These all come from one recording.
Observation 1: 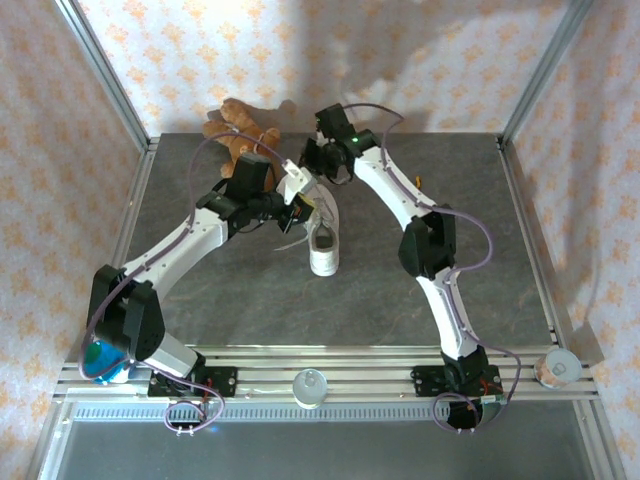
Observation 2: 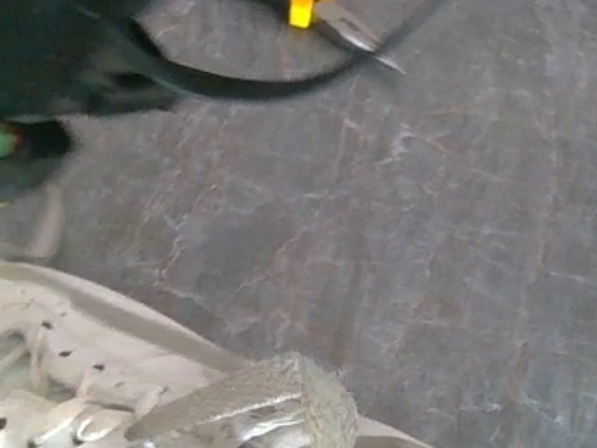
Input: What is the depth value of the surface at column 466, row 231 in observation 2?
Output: 36.0 cm.
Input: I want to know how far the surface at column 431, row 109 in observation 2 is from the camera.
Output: 40.1 cm.
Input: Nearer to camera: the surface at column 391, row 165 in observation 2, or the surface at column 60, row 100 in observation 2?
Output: The surface at column 60, row 100 in observation 2.
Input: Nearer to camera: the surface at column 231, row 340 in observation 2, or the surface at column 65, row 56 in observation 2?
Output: The surface at column 65, row 56 in observation 2.
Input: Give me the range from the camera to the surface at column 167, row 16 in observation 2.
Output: 41.2 cm.
